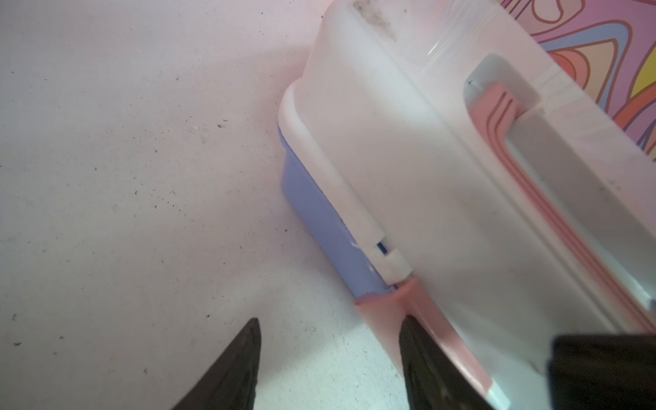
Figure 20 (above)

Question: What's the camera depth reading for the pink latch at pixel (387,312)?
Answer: 10.5 centimetres

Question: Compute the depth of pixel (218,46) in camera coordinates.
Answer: 22.7 centimetres

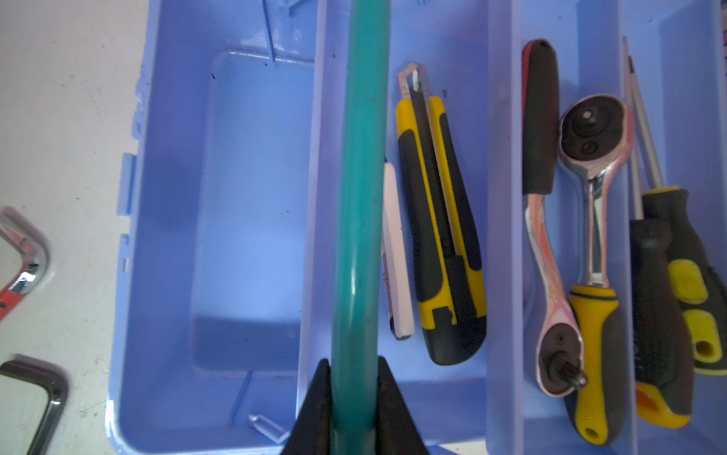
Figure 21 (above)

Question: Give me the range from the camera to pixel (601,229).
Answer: 11.8 centimetres

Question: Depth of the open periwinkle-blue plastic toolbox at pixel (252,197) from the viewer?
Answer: 21.3 centimetres

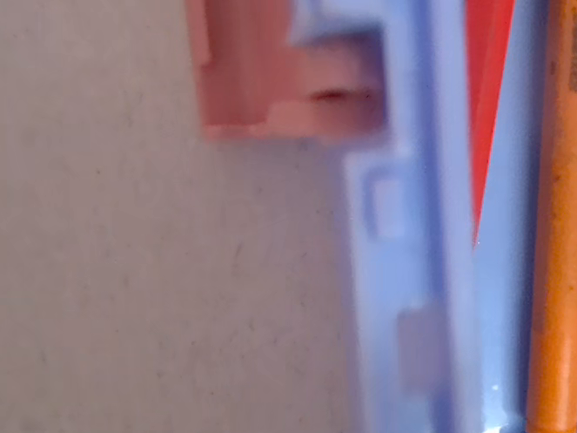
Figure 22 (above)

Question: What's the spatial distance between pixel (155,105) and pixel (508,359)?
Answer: 8.5 centimetres

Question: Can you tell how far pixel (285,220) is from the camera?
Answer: 11.5 centimetres

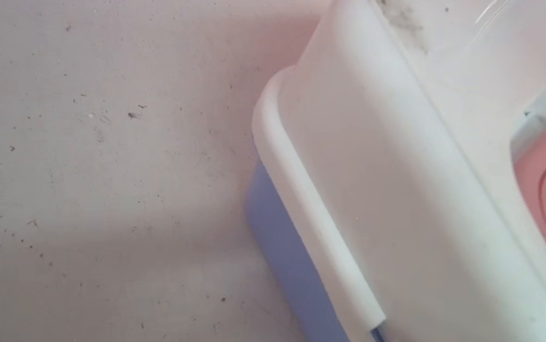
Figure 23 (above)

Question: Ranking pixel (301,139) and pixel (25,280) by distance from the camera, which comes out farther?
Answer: Pixel (25,280)

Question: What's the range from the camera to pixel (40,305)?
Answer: 15.8 centimetres

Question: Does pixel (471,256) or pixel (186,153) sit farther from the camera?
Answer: Pixel (186,153)

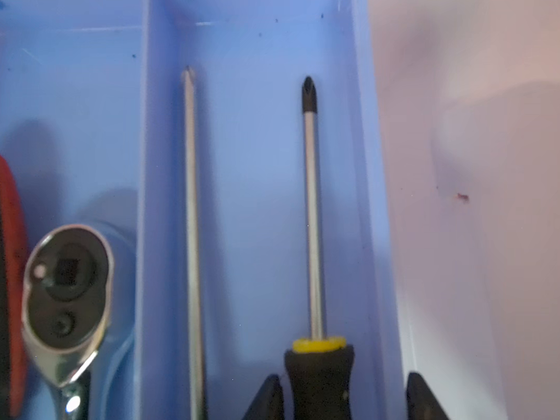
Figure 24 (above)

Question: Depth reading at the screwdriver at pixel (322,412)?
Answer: 8.8 centimetres

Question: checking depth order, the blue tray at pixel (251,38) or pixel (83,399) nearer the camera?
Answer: Pixel (83,399)

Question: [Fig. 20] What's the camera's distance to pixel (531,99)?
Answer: 10.8 centimetres

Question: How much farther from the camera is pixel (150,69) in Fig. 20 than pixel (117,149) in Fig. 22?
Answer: 8.3 centimetres

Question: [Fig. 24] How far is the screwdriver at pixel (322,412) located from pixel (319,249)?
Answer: 4.4 centimetres

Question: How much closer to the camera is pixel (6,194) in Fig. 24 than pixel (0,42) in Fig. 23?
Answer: 8.6 centimetres

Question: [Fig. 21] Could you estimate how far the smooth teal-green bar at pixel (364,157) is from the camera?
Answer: 6.1 centimetres

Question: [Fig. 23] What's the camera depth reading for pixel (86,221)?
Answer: 17.7 centimetres

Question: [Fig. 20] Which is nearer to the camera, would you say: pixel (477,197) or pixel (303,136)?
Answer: Pixel (477,197)

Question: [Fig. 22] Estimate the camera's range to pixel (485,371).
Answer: 12.2 centimetres

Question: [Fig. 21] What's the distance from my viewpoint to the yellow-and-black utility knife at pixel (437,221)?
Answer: 14.5 centimetres

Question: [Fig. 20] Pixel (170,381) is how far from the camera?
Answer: 12.5 centimetres

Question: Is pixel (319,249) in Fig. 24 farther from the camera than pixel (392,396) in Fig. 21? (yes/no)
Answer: Yes

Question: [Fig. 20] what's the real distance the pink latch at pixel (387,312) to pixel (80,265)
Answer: 17.3 centimetres

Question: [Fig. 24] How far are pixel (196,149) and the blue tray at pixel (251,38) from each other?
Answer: 4.5 centimetres

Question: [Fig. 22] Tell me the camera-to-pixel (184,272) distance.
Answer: 11.5 centimetres

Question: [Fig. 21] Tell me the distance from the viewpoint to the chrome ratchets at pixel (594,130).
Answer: 11.8 centimetres

